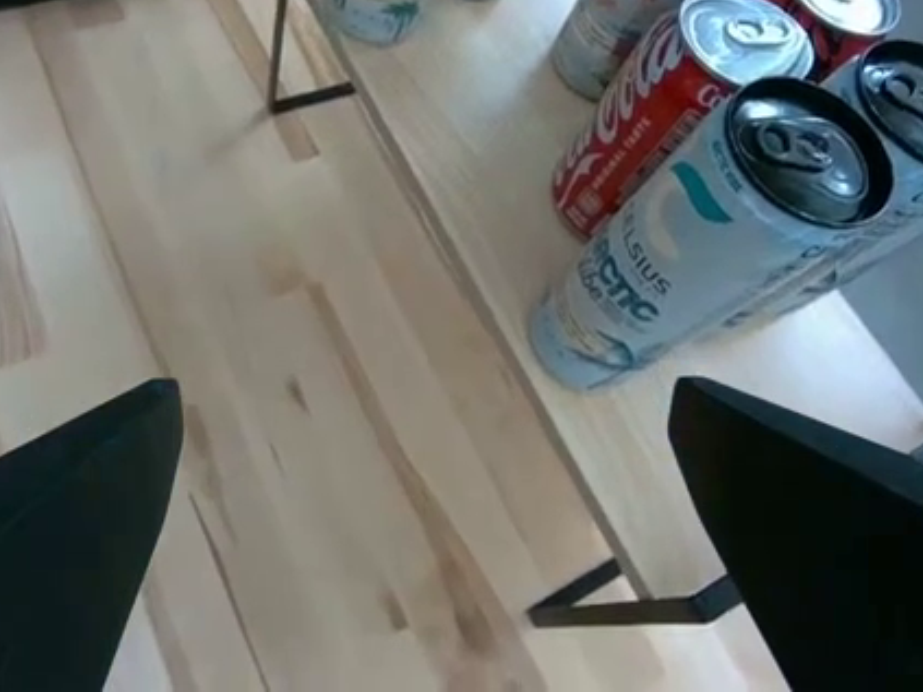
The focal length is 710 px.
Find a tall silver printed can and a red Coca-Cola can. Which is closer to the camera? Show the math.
Tall silver printed can: at (769, 188), depth ≈ 20.2 cm
Red Coca-Cola can: at (745, 44), depth ≈ 26.8 cm
Comparison: 20.2 < 26.8
Answer: tall silver printed can
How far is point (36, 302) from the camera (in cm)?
45.2
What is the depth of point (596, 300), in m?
0.279
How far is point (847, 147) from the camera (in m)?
0.214
